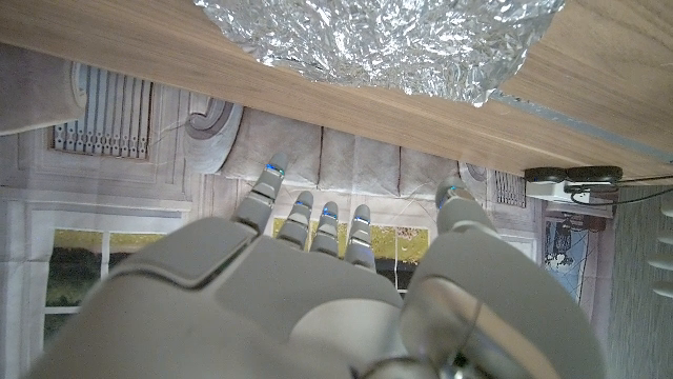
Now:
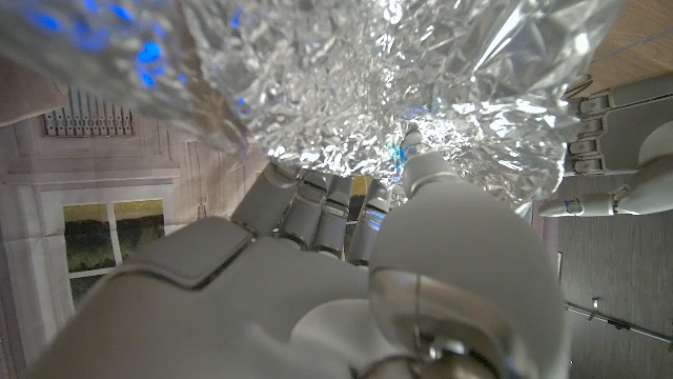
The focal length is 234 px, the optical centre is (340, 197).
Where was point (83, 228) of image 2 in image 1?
[72, 258]
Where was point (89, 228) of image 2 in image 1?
[79, 258]
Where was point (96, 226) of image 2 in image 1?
[86, 257]
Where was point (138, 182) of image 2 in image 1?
[142, 212]
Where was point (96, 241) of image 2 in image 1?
[83, 274]
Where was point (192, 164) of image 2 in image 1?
[206, 199]
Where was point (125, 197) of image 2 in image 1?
[125, 227]
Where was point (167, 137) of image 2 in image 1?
[184, 166]
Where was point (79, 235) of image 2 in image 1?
[65, 264]
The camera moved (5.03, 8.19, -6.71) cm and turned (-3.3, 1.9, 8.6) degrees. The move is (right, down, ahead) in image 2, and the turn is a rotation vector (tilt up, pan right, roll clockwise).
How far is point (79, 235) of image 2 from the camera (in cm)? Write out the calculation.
Match in image 1: (65, 264)
Lens distortion: small
With the camera's turn undone = (65, 264) rotated by (3.3, -1.9, -8.6) degrees = (64, 293)
Disparity in y = 293 - 235 = 58 px
Pixels from centre = 293 - 197 = 96 px
Depth = (focal length × move down - pixels from centre × move ahead) / disparity = (234 × 8.19 - 96 × (-6.71)) / 58 = (1916.46 - (-644.16)) / 58 = 2560.62 / 58 = 44.1 cm
